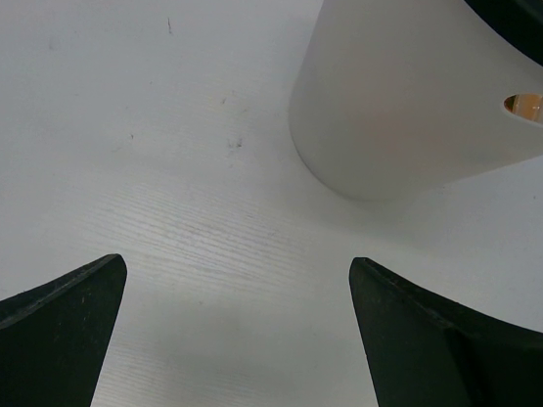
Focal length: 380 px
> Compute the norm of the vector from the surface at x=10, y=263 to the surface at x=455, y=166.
approx. 13.0 inches
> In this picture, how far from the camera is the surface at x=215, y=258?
approx. 12.7 inches
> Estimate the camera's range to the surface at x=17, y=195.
approx. 12.0 inches
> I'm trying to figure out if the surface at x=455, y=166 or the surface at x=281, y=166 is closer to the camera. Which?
the surface at x=455, y=166
